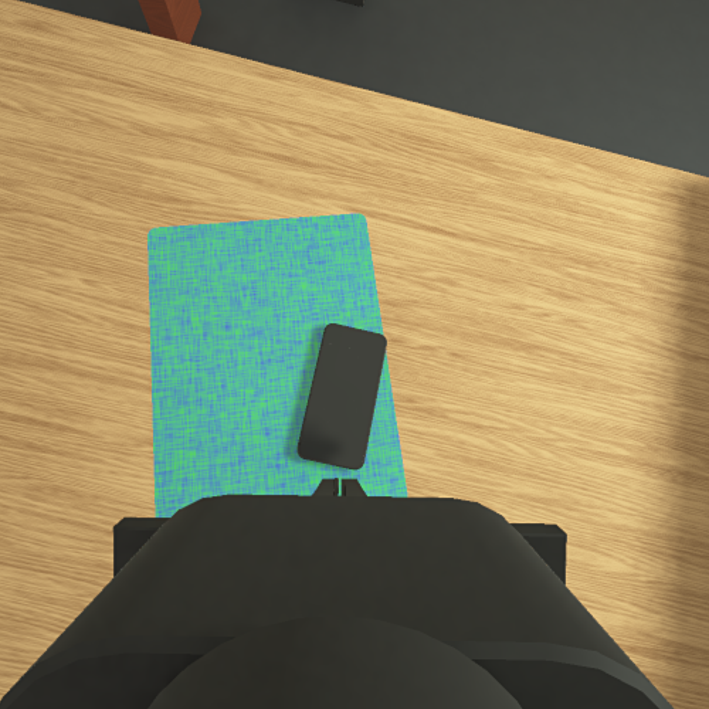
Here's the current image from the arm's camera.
The phone near (x=342, y=397) is how far from the camera, in cm? 42.5
Which object has the greater depth, the point at (x=447, y=190) or the point at (x=613, y=75)? point at (x=613, y=75)
Camera-to-point at (x=207, y=210) range, in cm? 45.4
